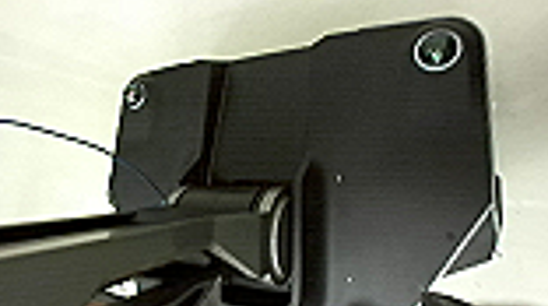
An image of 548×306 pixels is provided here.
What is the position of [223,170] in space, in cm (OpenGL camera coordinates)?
(-8.9, -3.1, -55.2)

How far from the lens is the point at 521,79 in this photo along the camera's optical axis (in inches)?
23.46

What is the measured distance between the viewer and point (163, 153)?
22.98 inches

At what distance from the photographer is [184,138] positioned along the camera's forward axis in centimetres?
56.8

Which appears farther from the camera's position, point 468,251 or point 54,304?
point 468,251

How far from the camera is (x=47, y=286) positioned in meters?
0.17

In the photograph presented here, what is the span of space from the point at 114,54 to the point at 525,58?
1118mm

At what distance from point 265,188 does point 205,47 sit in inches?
24.97

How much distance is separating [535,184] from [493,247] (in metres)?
0.29

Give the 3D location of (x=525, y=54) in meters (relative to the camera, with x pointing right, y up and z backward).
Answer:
(0.466, 0.183, -0.597)

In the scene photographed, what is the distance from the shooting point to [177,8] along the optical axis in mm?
960

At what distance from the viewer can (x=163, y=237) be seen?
250 millimetres

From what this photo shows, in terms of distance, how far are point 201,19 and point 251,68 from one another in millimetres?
433

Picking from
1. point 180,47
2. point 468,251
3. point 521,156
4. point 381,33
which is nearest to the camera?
point 468,251

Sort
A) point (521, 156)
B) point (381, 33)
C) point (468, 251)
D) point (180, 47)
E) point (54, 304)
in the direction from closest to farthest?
point (54, 304)
point (468, 251)
point (381, 33)
point (521, 156)
point (180, 47)

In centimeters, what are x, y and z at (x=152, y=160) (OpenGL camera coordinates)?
(-22.7, -1.3, -59.3)

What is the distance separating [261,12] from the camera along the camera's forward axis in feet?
2.76

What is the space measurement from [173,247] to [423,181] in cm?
30.4

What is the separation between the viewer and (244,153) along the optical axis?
54.2 cm

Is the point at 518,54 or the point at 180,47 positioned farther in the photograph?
the point at 180,47

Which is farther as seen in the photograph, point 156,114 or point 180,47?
point 180,47

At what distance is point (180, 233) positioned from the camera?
270mm

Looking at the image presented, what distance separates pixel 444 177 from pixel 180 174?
0.40m
